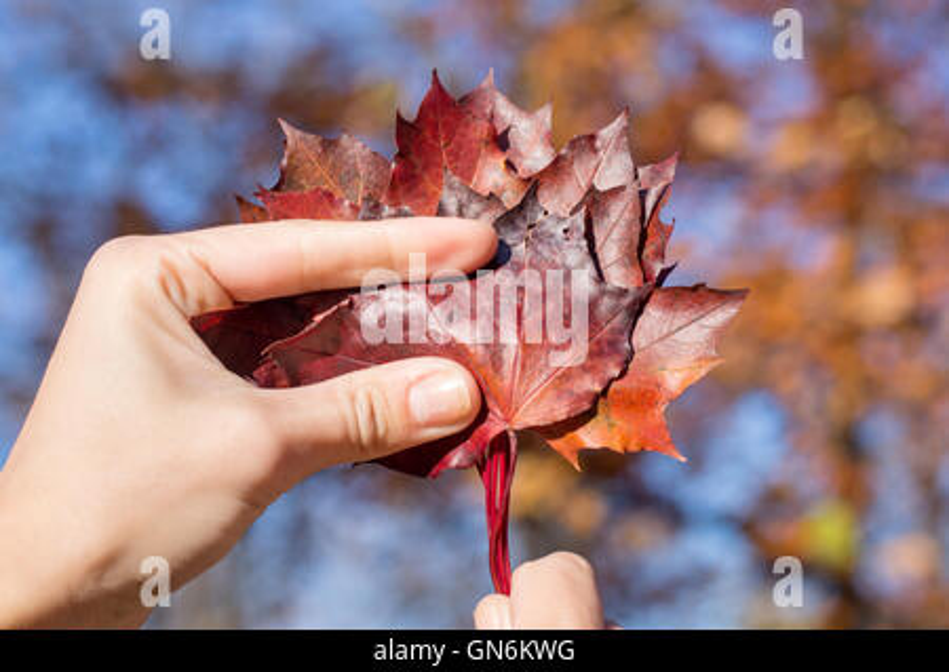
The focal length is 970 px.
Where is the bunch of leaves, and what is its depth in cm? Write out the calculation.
Position in the image: (532, 234)
Opposite edges: (241, 213), (718, 357)
Size in the image = √((718 - 241)² + (357 - 213)²) = 498 px
Real size ≈ 12.0 cm
Depth = focal length × real size / size in the image = 970 × 12.0 / 498 = 23.4 cm
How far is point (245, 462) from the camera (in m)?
0.24
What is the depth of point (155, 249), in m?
0.27
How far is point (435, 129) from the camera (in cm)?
24.7
